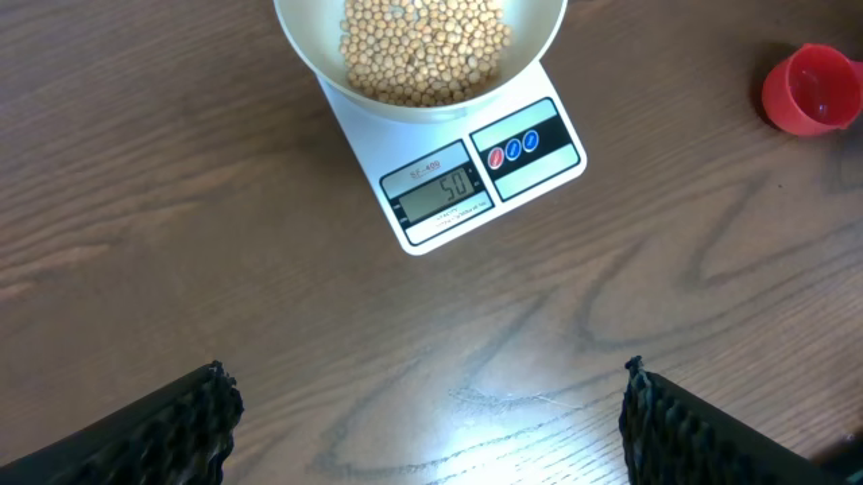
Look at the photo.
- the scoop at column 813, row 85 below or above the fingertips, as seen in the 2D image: above
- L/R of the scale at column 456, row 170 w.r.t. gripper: right
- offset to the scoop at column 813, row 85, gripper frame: 29.4 cm to the right, 3.4 cm up and 28.6 cm forward
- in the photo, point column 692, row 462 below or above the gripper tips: below
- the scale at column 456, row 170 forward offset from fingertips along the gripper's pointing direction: 23.8 cm
